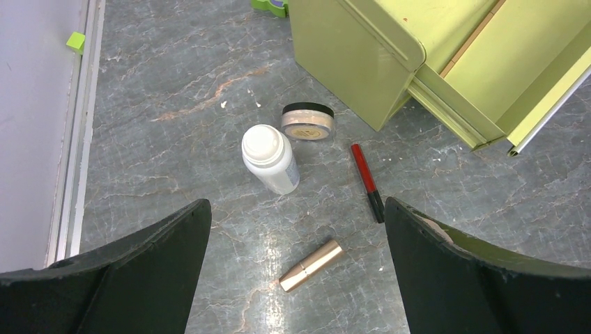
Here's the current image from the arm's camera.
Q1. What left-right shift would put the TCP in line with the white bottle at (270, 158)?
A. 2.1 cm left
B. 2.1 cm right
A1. A

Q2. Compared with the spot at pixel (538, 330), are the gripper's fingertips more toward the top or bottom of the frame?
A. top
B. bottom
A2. A

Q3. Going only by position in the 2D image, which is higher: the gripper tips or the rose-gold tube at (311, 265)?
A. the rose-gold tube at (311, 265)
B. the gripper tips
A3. B

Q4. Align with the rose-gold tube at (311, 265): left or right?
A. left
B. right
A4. B

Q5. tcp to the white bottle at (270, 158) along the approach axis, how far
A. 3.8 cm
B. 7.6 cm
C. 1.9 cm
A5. B

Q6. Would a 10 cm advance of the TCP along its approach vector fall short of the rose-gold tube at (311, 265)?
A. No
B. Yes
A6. A

